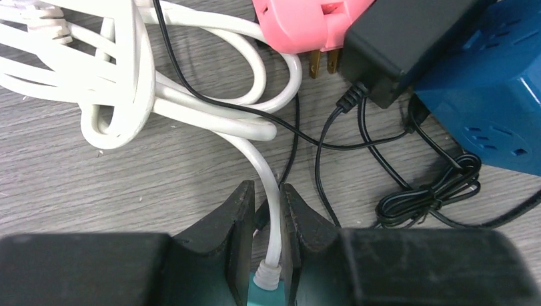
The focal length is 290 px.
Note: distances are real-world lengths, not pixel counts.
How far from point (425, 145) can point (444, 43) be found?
0.206 ft

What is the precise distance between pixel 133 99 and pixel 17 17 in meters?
0.082

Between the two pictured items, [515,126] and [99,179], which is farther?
[99,179]

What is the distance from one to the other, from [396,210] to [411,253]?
5.18 inches

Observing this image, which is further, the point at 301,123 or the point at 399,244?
the point at 301,123

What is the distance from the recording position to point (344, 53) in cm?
12.5

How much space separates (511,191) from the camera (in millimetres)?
162

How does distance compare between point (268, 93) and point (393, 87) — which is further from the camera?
point (268, 93)

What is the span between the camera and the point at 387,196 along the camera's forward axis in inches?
6.07

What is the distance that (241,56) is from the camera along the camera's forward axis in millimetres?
163

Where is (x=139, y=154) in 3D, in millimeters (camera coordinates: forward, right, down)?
(164, -75, 1)

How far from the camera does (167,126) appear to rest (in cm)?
16.4

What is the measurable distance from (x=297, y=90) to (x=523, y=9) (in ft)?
0.324

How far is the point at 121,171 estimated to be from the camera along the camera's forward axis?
16.4 centimetres

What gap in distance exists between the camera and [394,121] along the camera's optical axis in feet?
0.532

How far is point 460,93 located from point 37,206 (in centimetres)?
22.7

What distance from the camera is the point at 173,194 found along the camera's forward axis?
164 mm

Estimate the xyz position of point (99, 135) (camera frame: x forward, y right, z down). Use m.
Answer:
(0.133, -0.079, -0.008)

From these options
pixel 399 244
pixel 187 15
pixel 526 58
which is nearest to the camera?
pixel 399 244

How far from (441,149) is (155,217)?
0.162 meters

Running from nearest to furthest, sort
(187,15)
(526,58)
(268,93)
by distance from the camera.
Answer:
(526,58) < (187,15) < (268,93)

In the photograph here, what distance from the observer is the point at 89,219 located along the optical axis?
0.541ft

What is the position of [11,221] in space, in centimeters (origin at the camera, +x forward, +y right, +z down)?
(16.5, -15.1, 4.0)
